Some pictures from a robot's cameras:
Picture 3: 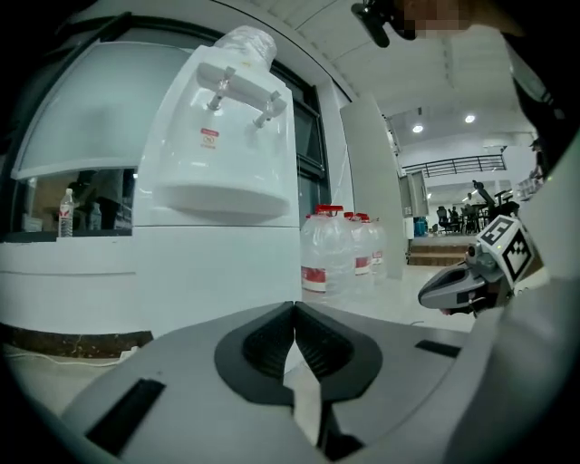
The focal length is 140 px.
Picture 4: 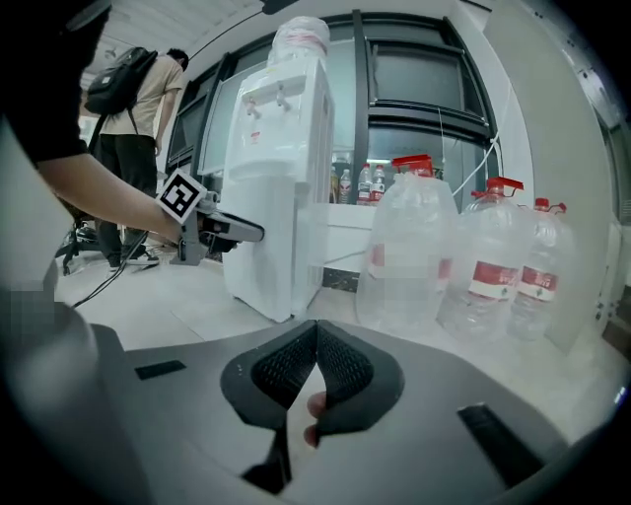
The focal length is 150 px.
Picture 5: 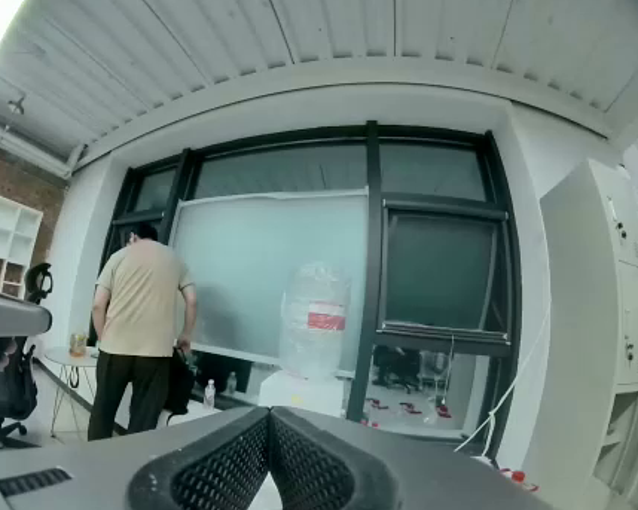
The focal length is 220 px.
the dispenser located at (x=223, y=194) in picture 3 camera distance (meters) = 0.172
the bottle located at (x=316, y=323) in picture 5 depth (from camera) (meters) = 0.798
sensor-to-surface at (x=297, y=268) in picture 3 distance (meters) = 0.303
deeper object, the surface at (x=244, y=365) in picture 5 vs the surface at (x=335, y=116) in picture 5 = surface at (x=335, y=116) in picture 5
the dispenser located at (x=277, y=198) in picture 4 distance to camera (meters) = 0.303
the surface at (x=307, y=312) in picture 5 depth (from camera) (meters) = 0.813
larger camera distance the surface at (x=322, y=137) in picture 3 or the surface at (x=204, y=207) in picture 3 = surface at (x=322, y=137) in picture 3
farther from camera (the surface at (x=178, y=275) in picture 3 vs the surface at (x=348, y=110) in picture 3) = surface at (x=348, y=110) in picture 3
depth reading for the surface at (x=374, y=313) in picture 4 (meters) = 0.395
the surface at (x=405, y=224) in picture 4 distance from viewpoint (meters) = 0.333
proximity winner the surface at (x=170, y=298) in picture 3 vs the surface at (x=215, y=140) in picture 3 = surface at (x=170, y=298) in picture 3
